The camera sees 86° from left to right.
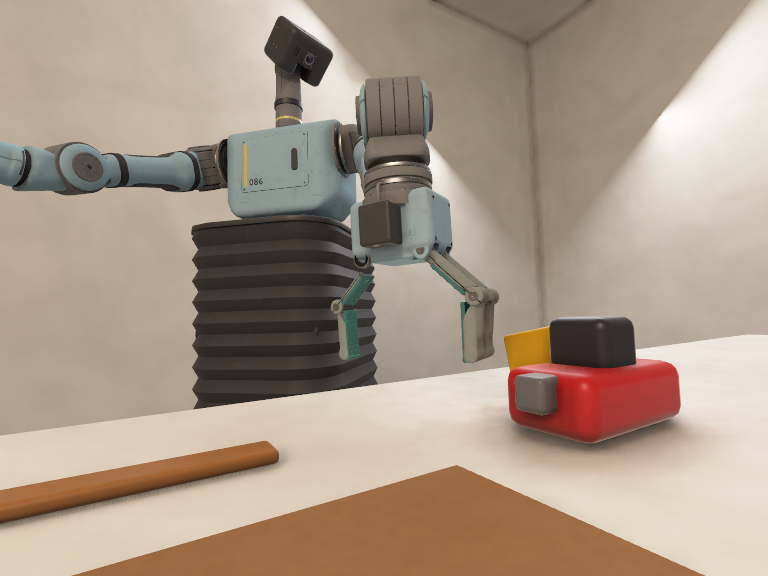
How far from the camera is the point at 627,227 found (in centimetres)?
254.9

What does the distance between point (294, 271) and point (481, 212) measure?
90.53 inches

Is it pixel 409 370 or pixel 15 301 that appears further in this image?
pixel 409 370

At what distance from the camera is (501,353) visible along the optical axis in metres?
2.826

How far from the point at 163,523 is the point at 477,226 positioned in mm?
2776

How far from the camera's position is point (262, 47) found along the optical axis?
2.092 meters

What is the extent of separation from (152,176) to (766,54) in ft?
9.054

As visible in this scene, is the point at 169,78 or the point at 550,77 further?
the point at 550,77

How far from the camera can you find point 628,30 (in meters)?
2.550

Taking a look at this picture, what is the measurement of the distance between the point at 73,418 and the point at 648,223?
10.010 feet

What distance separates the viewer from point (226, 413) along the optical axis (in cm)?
34.7

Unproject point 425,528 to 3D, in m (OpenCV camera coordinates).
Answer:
(0.013, 0.073, 0.124)

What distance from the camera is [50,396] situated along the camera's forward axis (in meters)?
1.561

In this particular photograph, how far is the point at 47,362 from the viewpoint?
5.128 feet

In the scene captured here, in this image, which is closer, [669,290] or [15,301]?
[15,301]

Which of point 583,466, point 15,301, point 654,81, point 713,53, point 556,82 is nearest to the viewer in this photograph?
point 583,466

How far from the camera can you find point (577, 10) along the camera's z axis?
9.339 ft

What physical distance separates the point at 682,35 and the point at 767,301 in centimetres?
152.8

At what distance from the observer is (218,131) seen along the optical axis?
1.950m

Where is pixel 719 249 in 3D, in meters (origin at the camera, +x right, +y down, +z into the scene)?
(1.761, -0.202, 2.146)

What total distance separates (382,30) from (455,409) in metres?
2.727

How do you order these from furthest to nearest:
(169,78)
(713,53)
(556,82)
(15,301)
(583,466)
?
(556,82)
(713,53)
(169,78)
(15,301)
(583,466)

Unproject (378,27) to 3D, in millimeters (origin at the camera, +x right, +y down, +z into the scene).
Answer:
(-33, -1579, 2478)
